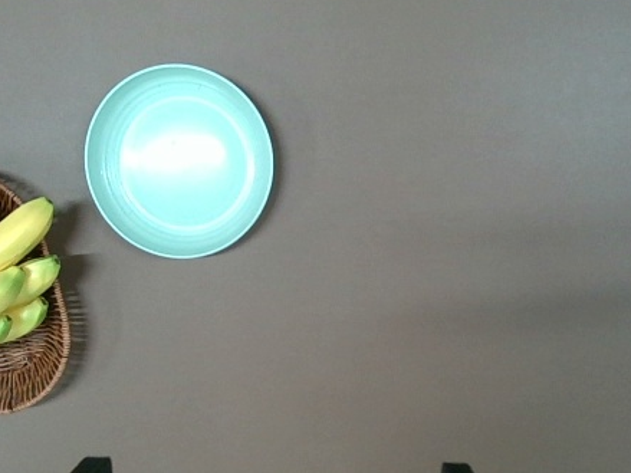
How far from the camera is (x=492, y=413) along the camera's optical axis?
2.065ft

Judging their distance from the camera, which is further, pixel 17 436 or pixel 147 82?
pixel 17 436

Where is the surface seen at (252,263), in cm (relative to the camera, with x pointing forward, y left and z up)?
(61.9, 7.0, -3.1)

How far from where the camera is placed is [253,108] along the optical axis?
1.898 feet

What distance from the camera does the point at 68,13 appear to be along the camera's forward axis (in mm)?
596

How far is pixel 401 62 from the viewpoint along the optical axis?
0.591 metres

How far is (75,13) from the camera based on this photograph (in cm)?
59.6

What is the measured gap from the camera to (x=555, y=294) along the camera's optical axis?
2.009ft

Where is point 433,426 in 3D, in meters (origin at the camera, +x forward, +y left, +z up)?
(0.633, -0.138, -0.221)

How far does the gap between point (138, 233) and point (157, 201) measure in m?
0.040

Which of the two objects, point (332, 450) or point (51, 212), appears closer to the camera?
point (51, 212)

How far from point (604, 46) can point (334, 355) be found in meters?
0.430

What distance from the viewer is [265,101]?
60.0 centimetres

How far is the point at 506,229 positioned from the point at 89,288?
469mm

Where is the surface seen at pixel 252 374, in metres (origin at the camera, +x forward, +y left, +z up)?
(0.633, 0.073, -0.160)

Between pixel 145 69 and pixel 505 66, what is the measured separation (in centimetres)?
36.7

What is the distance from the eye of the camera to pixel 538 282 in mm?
612

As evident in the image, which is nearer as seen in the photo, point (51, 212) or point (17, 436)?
point (51, 212)

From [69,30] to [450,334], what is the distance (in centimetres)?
52.3

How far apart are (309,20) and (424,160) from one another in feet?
0.610

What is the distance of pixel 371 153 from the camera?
0.602 meters
